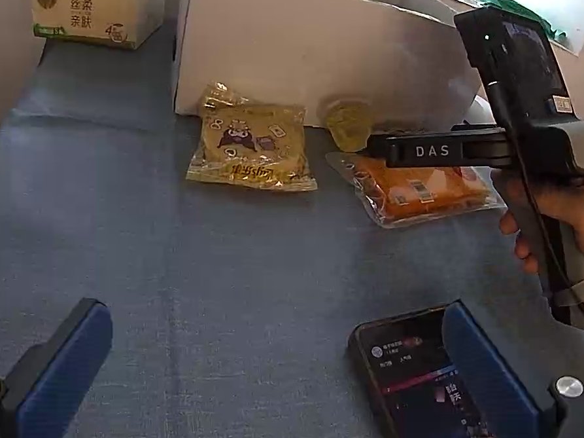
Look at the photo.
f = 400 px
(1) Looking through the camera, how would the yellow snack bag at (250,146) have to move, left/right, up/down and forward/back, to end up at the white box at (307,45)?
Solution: Right 41 millimetres, up 80 millimetres, forward 19 millimetres.
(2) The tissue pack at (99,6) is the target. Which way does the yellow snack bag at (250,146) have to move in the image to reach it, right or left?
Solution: Left.
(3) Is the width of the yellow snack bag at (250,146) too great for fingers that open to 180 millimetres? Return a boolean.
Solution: False
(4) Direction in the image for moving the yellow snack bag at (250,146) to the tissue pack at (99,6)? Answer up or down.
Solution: Up.
